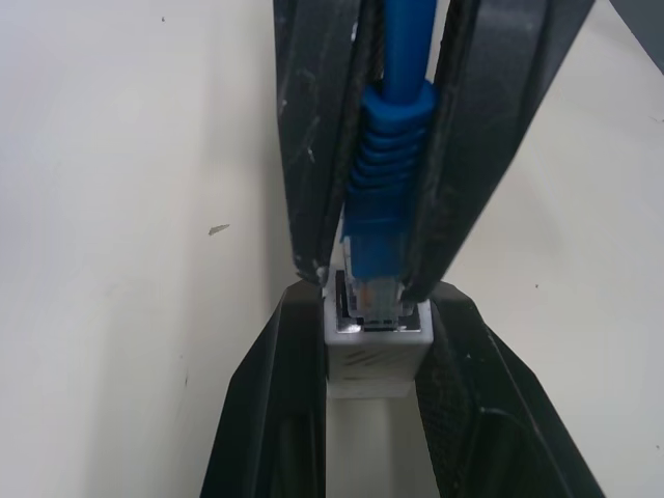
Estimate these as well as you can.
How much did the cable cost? Can't tell from the photo
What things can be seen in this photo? Blue cable with clear plug, white connector block, dark gripper fingers, pale surface
Find out if the surface at (x=244, y=412) is farther than 1.3 inches from the camera Yes
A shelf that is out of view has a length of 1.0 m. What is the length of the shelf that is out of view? The shelf is 1.0 m long.
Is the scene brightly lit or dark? The scene is brightly lit, with soft shadows on the pale surface.
the depth at the surface at (x=525, y=381)? 2.5 inches
How far off is the white coupler at (x=376, y=348) from whoever took this picture? 2.9 inches
Need the closer of the surface at (x=90, y=321) and the surface at (x=383, y=224) to the camera. The surface at (x=383, y=224)
